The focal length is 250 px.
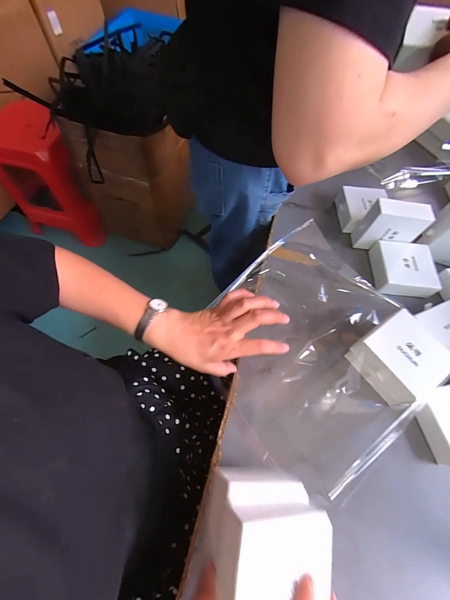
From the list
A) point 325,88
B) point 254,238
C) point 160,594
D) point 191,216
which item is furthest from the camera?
point 191,216

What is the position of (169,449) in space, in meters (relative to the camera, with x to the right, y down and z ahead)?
(-0.081, 0.220, 0.372)

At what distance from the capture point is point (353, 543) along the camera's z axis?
0.32 meters

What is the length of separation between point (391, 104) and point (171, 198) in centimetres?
106.4

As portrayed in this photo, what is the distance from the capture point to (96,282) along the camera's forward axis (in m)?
0.31

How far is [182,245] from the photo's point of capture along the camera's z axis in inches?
54.36

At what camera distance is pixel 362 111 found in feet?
0.62

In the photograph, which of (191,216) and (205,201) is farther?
(191,216)

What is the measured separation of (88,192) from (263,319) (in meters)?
1.15

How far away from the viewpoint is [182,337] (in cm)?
30.7

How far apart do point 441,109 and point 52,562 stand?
476 mm

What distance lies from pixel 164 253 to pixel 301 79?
1254mm

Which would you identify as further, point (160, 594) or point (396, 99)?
point (160, 594)

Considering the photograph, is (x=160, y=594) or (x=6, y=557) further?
(x=160, y=594)

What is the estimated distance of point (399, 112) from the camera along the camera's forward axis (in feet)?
0.67

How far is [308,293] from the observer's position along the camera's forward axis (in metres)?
0.45

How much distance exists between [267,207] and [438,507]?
1.824 ft

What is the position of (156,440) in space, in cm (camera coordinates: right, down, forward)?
(-9.6, 19.8, 35.5)

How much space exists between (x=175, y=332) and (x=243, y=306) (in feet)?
0.29

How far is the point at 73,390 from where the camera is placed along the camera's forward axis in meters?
0.19

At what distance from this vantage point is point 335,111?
18.7 centimetres

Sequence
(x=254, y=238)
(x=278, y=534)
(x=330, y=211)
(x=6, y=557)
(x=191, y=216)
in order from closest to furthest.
(x=6, y=557)
(x=278, y=534)
(x=330, y=211)
(x=254, y=238)
(x=191, y=216)

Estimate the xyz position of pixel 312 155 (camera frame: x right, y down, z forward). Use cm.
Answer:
(7.4, -12.3, 21.4)
